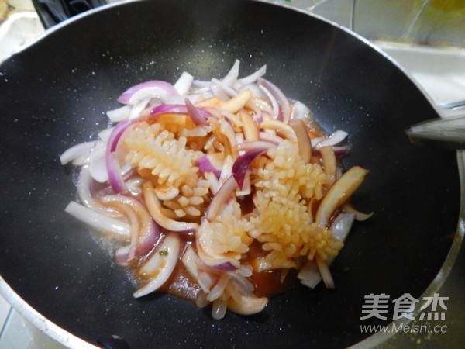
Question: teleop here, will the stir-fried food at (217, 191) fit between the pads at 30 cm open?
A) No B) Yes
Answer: B) Yes

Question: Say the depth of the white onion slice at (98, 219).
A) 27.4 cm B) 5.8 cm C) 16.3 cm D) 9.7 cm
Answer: A) 27.4 cm

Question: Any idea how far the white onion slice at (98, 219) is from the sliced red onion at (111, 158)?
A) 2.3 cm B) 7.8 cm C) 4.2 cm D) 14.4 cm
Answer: C) 4.2 cm

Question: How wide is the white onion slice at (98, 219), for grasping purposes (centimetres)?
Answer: 1.0 cm.

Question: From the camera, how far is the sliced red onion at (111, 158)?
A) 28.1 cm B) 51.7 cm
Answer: A) 28.1 cm

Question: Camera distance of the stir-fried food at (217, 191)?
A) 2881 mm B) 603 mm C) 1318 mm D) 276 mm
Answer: D) 276 mm

